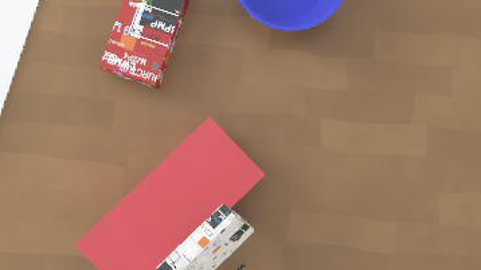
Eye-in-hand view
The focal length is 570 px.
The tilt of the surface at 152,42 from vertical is 90 deg.
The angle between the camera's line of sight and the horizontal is 86 deg.
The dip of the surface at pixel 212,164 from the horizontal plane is 0 deg.
